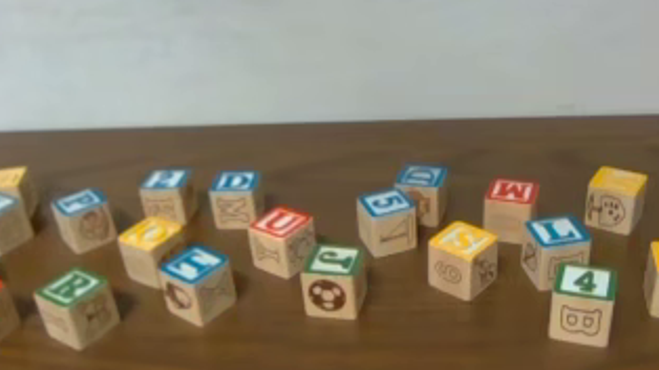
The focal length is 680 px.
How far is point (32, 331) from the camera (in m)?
0.39
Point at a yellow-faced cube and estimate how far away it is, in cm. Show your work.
Position in the image: (615, 190)
Opposite edges: (608, 229), (621, 171)
Size in pixels = sqrt((621 - 608)^2 + (229 - 171)^2) = 59 px
Physical size: about 3.8 cm
Distance = focal length * physical size / size in pixels = 680 * 3.8 / 59 = 43.8 cm
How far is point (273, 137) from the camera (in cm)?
60.4
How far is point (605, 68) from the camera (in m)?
0.58
